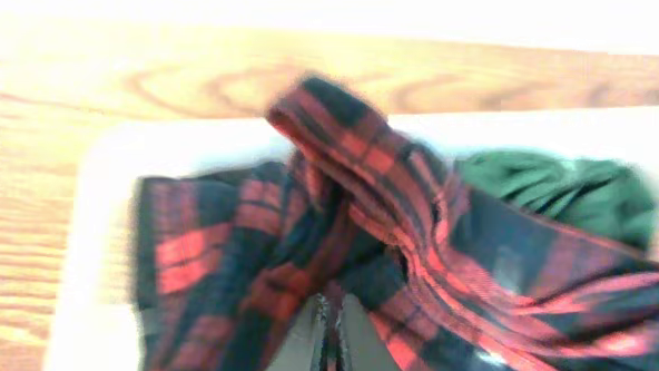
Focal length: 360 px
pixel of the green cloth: x=556, y=189
